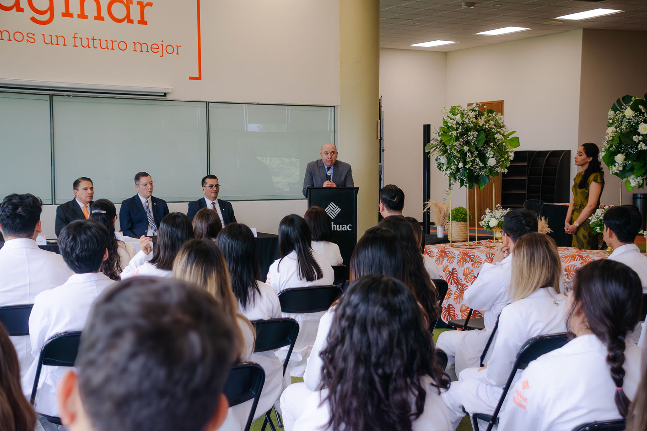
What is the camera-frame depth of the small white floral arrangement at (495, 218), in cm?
475.4
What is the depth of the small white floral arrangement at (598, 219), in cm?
478.9
